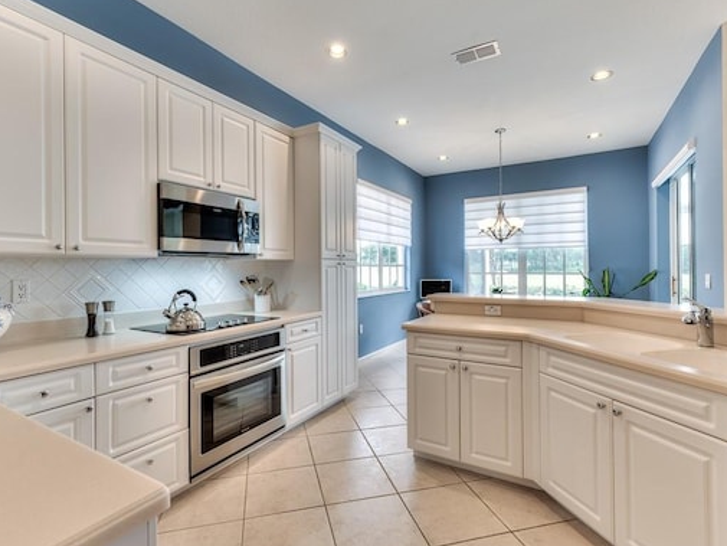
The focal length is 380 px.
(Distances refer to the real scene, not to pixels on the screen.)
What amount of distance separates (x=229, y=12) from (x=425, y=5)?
1.28 meters

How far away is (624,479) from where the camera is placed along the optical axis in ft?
5.32

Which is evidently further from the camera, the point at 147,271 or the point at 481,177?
the point at 481,177

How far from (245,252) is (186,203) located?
0.57 m

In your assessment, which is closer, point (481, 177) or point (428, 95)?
point (428, 95)

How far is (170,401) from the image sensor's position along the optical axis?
2013mm

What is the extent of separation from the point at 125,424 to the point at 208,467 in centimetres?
62

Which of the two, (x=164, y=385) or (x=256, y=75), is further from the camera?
(x=256, y=75)

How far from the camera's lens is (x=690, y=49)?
2.97 metres

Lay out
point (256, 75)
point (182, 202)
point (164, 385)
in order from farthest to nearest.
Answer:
point (256, 75), point (182, 202), point (164, 385)

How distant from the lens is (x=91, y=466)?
2.32 ft

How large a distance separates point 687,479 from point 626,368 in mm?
401

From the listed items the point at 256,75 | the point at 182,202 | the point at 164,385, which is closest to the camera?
the point at 164,385

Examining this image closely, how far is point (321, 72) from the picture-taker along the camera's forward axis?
10.6 feet

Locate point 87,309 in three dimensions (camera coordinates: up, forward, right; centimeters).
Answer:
(-20, 211, -158)

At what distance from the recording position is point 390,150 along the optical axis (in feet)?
18.0

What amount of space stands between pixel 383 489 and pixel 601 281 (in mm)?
5017

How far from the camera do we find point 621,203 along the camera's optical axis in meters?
5.59

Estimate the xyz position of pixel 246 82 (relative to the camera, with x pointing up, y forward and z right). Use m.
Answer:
(1.62, 3.17, -1.00)

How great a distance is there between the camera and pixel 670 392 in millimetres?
1443

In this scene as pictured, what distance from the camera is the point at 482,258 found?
6.57 m

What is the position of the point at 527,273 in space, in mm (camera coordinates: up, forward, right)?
(4, 6256, 2661)

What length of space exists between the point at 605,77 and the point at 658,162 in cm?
198
